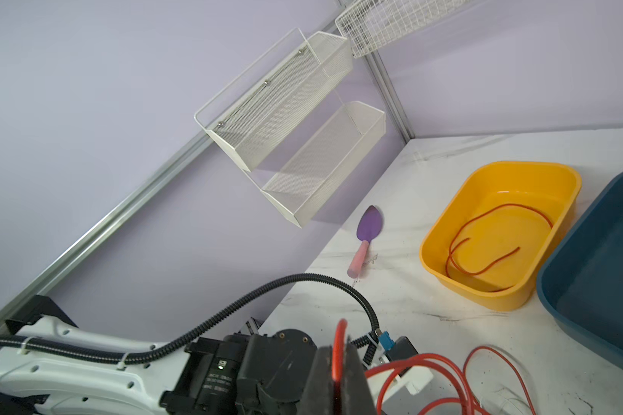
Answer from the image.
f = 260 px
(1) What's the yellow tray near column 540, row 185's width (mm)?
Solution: 175 millimeters
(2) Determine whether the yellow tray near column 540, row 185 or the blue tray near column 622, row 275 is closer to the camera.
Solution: The blue tray
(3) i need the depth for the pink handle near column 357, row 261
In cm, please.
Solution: 56.8 centimeters
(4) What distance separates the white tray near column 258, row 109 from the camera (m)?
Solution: 0.593 meters
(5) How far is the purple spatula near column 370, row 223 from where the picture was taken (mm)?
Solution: 662 millimeters
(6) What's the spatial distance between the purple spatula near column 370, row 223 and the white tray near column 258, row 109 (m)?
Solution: 0.372 meters
